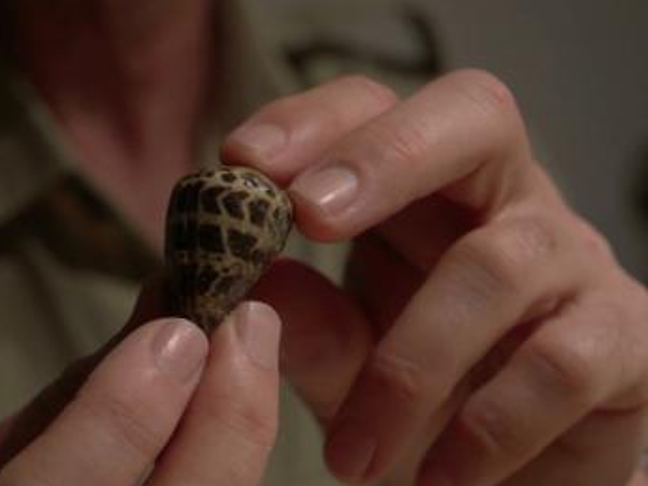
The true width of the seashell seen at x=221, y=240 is 2 centimetres.
